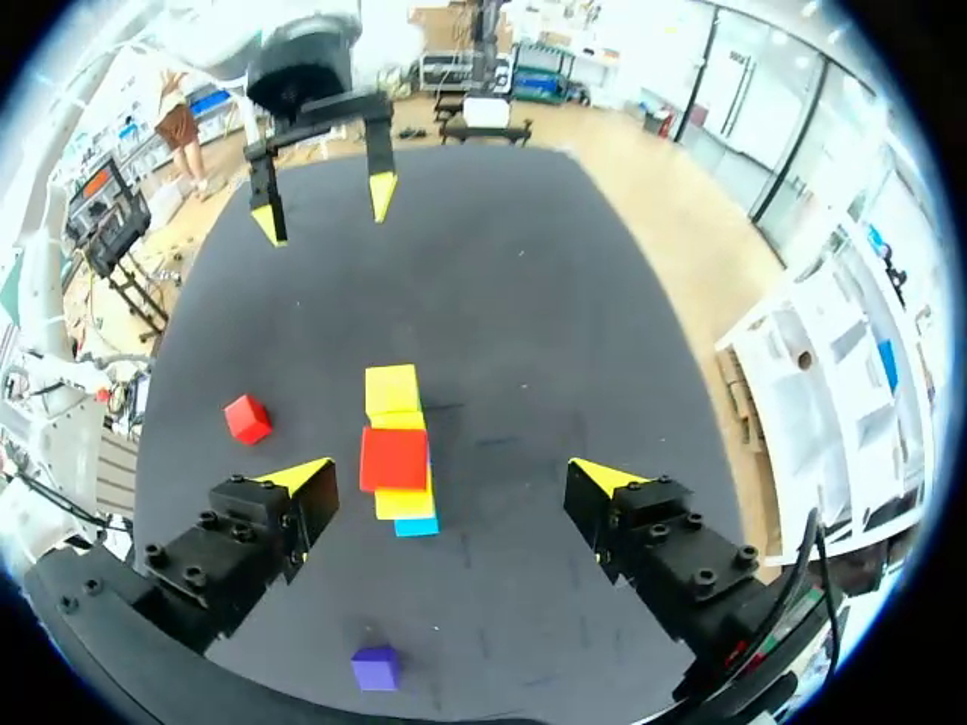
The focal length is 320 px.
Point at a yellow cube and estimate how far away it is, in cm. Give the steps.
Pixel: (390, 385)
Opposite edges: (366, 394), (417, 387)
Size in pixels = √((417 - 366)² + (394 - 387)²) = 51 px
True size ≈ 3.1 cm
Depth = focal length · true size / size in pixels = 320 · 3.1 / 51 = 19.5 cm
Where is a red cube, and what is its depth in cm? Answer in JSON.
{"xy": [247, 416], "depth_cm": 22.9}
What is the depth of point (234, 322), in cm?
31.0
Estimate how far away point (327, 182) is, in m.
0.452
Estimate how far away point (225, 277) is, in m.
0.346
